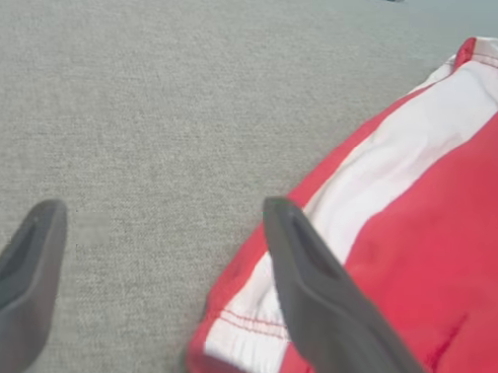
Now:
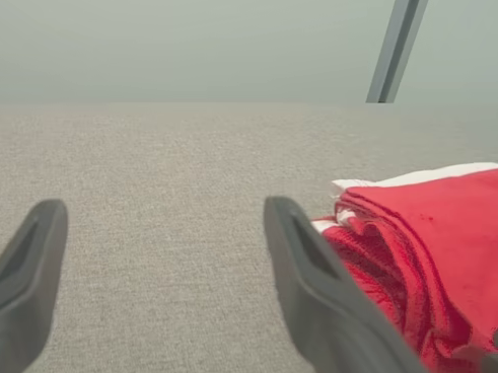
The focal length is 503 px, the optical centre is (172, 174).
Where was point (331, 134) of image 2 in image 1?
[392, 52]
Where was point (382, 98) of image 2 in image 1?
out of view
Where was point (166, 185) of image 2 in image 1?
[190, 118]
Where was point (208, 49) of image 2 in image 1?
out of view
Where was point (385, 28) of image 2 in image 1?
out of view
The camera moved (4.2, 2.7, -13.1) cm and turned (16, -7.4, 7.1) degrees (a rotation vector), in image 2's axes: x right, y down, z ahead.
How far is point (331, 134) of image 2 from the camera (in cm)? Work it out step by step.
In image 1: (392, 52)
Lens distortion: small
Without the rotation = (392, 52) rotated by (-16, 7.4, -7.1) degrees = (456, 161)
Shift in x = 456 - 331 = 125 px
Pixels from centre = 456 - 172 = 284 px
Depth = (focal length * move right - pixels from centre * move ahead) / shift = (503 * 4.2 - 284 * (-13.1)) / 125 = (2112.6 - (-3720.4)) / 125 = 5833 / 125 = 46.7 cm
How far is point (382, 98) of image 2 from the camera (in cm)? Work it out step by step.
In image 1: out of view, so can't triangulate
Estimated depth: about 93.7 cm
